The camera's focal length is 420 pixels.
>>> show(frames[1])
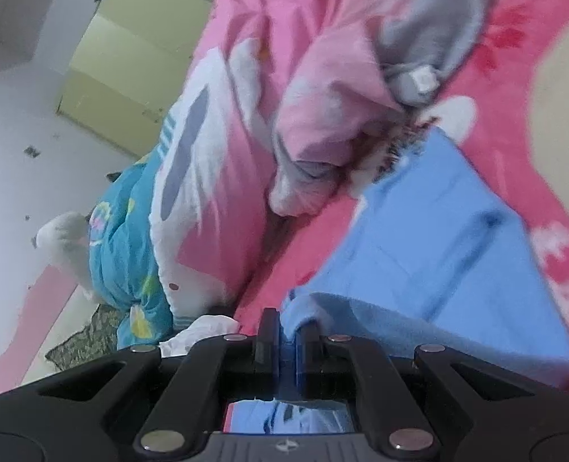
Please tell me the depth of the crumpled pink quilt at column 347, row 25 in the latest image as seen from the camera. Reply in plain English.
Relative to the camera, the crumpled pink quilt at column 347, row 25 in the latest image sits at a depth of 54.1 centimetres.

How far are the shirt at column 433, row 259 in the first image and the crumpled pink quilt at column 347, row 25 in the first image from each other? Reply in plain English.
The segment joining the shirt at column 433, row 259 in the first image and the crumpled pink quilt at column 347, row 25 in the first image has a length of 36.9 centimetres.

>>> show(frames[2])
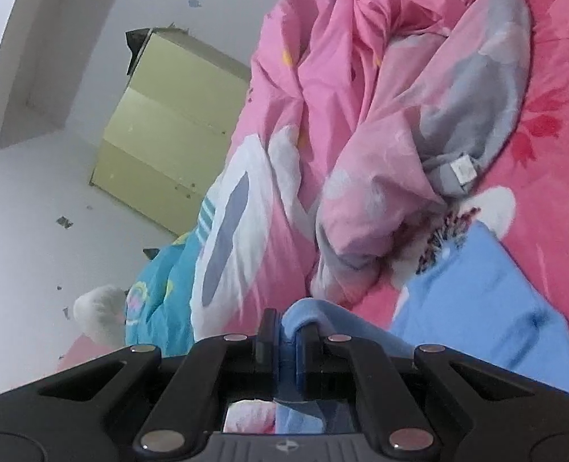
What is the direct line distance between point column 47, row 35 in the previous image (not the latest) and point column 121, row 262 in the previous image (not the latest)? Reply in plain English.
The segment joining point column 47, row 35 in the previous image (not the latest) and point column 121, row 262 in the previous image (not the latest) has a length of 246.1 centimetres.

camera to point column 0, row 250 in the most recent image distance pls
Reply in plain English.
Measured from the camera, point column 0, row 250 in the most recent image is 173.2 centimetres away.

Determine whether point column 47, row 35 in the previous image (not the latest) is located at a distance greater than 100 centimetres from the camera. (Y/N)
Y

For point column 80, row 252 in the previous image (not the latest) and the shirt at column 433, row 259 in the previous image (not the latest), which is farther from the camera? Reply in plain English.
Looking at point column 80, row 252 in the previous image (not the latest) and the shirt at column 433, row 259 in the previous image (not the latest), the one further back is point column 80, row 252 in the previous image (not the latest).

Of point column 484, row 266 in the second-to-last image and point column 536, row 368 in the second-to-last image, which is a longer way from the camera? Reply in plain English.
Of point column 484, row 266 in the second-to-last image and point column 536, row 368 in the second-to-last image, the more remote from the camera is point column 484, row 266 in the second-to-last image.

